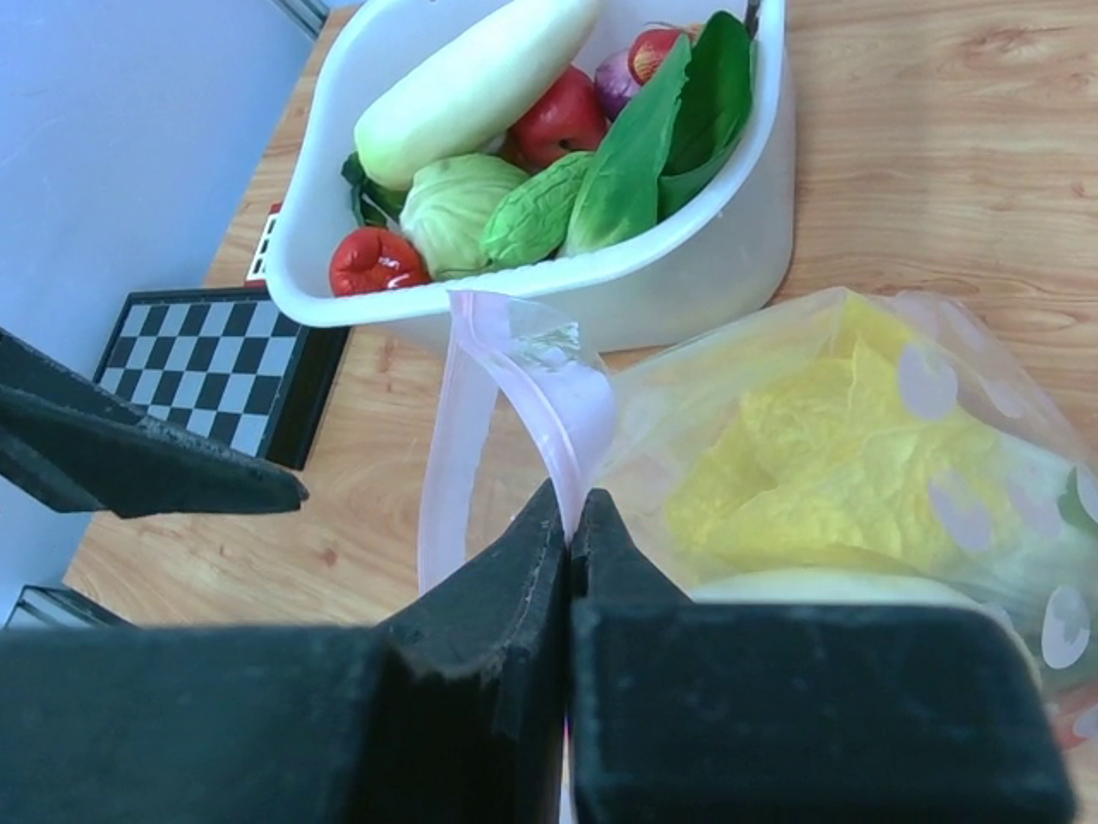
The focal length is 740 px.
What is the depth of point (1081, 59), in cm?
43.6
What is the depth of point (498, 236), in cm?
42.3
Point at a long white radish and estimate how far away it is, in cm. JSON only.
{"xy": [464, 95], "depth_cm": 48.5}
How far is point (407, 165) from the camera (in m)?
0.500
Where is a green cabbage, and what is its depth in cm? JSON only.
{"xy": [464, 184], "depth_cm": 47.0}
